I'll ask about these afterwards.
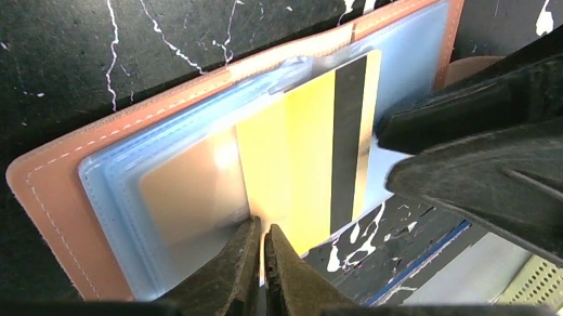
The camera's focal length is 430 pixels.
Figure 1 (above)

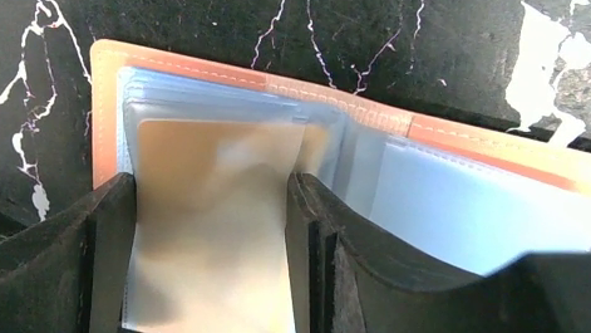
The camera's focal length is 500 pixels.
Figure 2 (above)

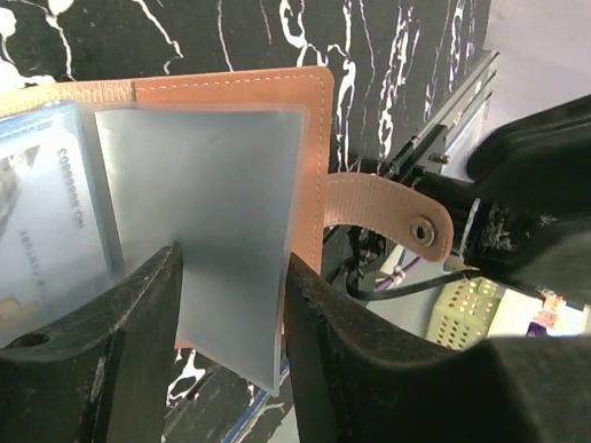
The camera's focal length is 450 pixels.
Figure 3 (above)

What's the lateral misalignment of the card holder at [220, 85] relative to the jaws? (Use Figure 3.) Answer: Left 0.3 cm
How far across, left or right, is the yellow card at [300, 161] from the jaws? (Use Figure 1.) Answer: Right 1.4 cm
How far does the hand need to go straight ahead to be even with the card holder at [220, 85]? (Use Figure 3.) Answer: 3.1 cm
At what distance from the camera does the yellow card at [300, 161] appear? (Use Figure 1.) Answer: 14.4 cm
